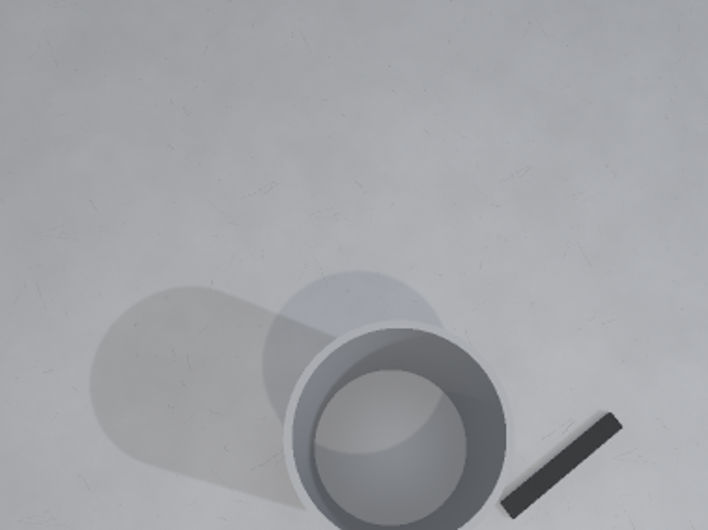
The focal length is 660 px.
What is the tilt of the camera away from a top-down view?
18°

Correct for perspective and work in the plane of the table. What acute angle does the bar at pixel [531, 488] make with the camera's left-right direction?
36°

